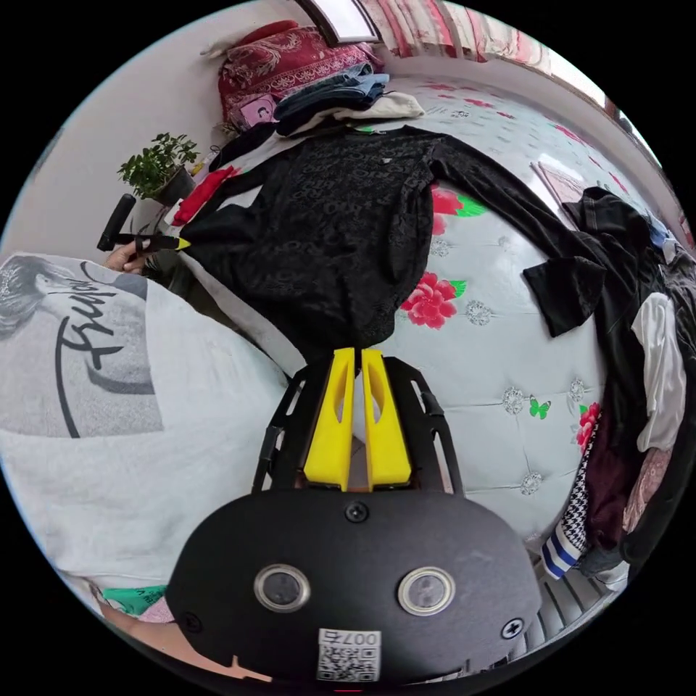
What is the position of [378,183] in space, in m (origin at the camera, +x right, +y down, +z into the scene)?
(0.060, -0.344, 0.320)

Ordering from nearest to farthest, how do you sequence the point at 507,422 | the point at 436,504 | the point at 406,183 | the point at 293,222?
the point at 436,504
the point at 507,422
the point at 406,183
the point at 293,222

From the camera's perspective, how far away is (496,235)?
0.24 metres

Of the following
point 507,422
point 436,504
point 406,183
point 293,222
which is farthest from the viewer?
point 293,222

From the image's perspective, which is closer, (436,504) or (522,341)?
(436,504)

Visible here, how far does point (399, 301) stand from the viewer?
26.3cm

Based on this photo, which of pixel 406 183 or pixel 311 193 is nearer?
pixel 406 183

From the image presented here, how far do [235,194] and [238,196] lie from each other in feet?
0.09

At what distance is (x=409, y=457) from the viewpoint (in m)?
0.06

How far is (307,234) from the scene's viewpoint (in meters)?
0.34

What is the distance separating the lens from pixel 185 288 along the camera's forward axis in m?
1.10

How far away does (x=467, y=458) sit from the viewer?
205 millimetres

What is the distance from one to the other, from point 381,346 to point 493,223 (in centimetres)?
29.0

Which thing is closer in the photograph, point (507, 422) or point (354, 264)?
point (507, 422)

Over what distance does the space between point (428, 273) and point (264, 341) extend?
0.28m

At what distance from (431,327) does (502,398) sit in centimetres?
13.0

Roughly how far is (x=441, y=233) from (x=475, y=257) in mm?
65

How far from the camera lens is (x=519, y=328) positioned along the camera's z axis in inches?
8.49

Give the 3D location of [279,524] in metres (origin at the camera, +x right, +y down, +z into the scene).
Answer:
(-0.018, 0.044, 0.040)

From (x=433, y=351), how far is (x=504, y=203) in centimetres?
31.9

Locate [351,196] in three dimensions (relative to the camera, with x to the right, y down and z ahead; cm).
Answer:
(0.6, -30.8, 32.8)

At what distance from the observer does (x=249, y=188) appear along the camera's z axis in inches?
18.39

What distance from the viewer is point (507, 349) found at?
217 millimetres
